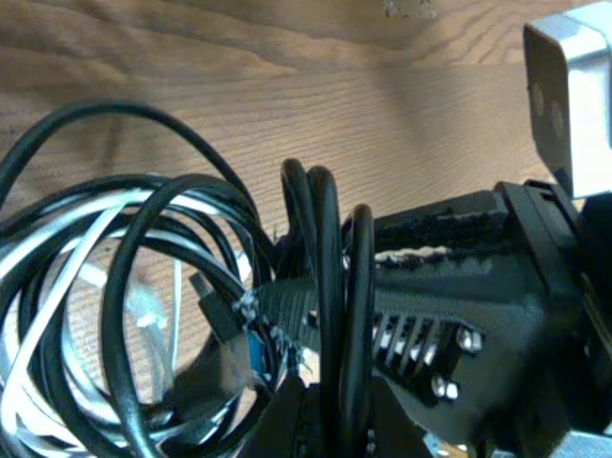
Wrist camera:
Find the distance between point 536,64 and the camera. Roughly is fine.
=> around 12 centimeters
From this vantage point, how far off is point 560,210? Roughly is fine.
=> around 15 centimeters
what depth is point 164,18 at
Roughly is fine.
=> around 22 centimeters
